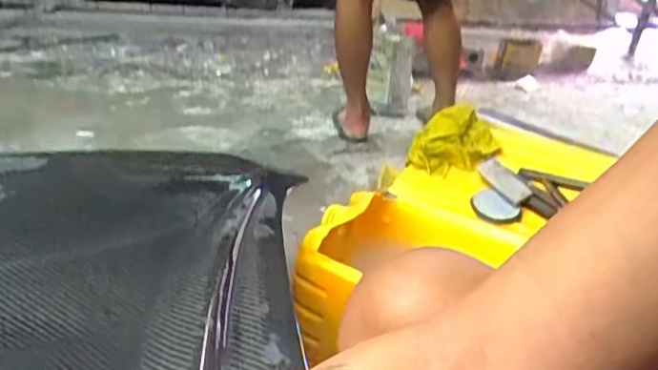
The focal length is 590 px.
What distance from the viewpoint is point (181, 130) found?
1.880m

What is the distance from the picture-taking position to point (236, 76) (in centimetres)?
269.3

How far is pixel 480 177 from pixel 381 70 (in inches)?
48.10

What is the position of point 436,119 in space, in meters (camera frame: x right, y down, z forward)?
(0.194, -0.118, 1.071)

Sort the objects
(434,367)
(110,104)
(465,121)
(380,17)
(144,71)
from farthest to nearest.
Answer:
(380,17)
(144,71)
(110,104)
(465,121)
(434,367)

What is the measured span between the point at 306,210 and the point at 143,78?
107.9cm

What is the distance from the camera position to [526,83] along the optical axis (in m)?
2.750

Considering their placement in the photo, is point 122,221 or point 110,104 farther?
point 110,104

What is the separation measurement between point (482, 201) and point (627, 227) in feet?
2.290

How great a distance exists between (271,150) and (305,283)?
39.32 inches

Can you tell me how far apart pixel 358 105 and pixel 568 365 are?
171.2 cm

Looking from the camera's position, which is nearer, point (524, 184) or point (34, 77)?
point (524, 184)

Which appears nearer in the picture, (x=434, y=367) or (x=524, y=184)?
(x=434, y=367)

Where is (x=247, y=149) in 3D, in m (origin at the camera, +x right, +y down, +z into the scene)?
(-0.247, -0.108, 1.793)

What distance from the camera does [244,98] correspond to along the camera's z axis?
7.515 feet

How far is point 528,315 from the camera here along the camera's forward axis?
25.6cm

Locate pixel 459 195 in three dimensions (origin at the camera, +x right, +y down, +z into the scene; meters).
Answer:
(0.220, 0.019, 1.001)

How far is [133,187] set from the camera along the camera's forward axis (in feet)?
3.479

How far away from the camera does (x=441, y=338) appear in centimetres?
28.3

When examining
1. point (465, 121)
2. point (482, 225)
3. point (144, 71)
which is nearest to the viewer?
point (482, 225)

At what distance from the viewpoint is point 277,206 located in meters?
0.766

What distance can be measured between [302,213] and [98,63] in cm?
128.0

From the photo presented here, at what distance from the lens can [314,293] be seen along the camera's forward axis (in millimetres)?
781
